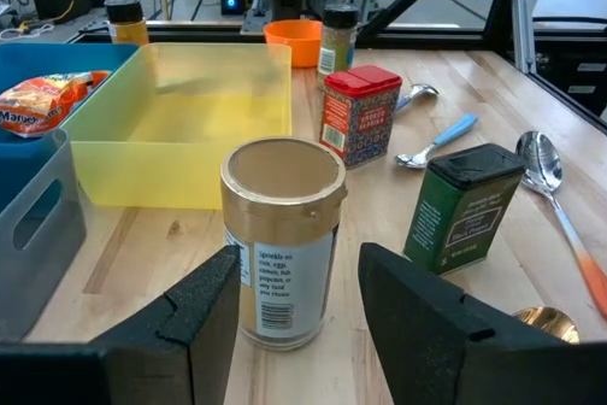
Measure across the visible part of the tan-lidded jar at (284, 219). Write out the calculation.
Real size: about 12.1 cm
Endpoints: (281, 138), (291, 348)
Size in the image = sqrt((291 - 281)^2 + (348 - 138)^2) = 210 px
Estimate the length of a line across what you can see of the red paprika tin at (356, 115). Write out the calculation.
Real size: about 7.0 cm
Endpoints: (323, 108), (391, 123)
Size in the image = sqrt((391 - 323)^2 + (123 - 108)^2) = 70 px
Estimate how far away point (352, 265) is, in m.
0.285
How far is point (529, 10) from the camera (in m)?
0.626
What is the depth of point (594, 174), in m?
0.376
